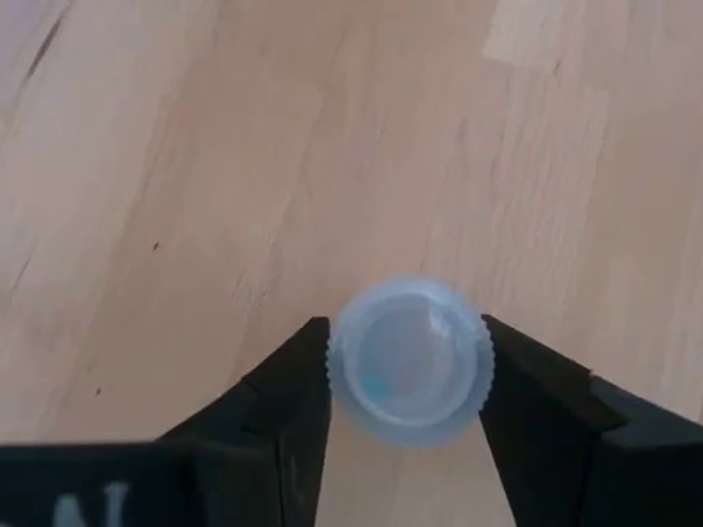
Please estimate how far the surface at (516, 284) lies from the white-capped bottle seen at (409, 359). around 75 mm
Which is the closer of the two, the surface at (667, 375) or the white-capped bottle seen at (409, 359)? the white-capped bottle seen at (409, 359)
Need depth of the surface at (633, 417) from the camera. around 64 mm
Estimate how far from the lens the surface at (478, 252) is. around 152 mm
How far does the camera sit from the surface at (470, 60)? around 163 mm
